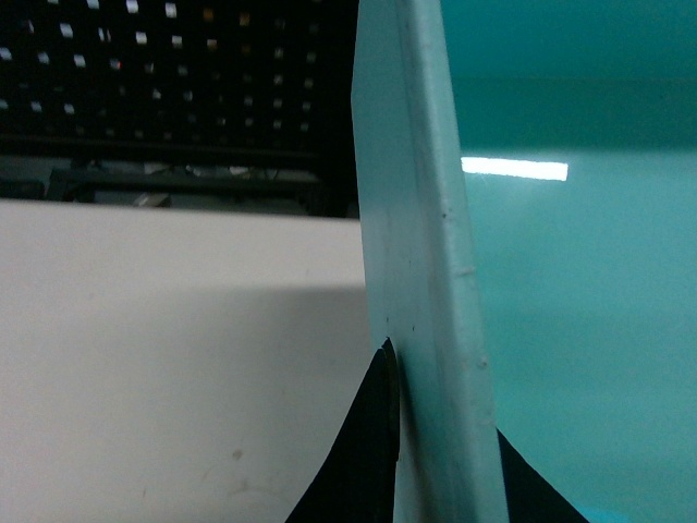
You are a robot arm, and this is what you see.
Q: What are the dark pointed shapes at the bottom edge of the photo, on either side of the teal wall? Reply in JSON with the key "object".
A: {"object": "gripper fingers"}
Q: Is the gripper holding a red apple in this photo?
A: No, there is no red apple in the gripper.
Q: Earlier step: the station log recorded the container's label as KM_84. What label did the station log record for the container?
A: KM_84
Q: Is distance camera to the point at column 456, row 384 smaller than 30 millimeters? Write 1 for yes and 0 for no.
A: 0
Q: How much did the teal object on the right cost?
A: Can't tell from the photo.
